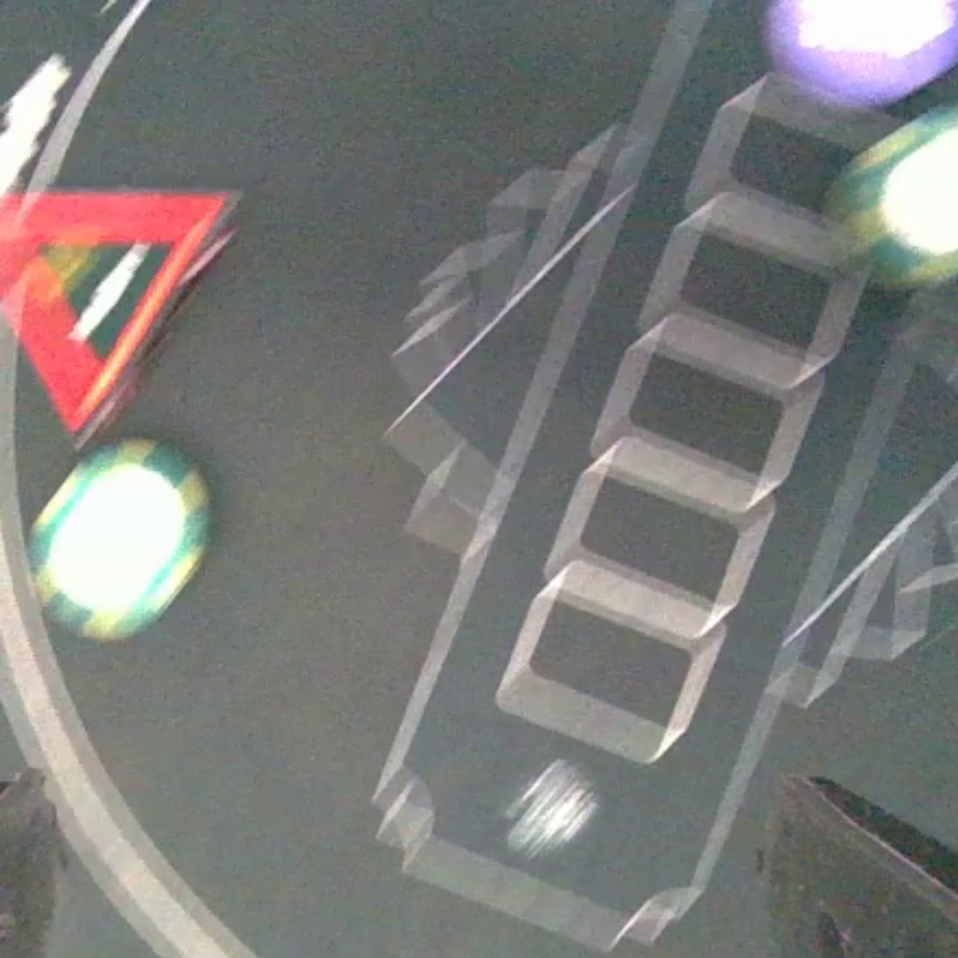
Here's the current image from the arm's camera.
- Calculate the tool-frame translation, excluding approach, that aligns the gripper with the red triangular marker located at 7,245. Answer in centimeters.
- left 10.8 cm and up 4.0 cm
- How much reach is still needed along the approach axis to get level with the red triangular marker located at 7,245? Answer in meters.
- 0.165 m
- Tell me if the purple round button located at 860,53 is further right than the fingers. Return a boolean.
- true
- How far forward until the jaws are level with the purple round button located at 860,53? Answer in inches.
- 7.4 in
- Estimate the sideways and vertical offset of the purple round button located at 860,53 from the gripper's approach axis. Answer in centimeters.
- right 11.9 cm and up 8.7 cm
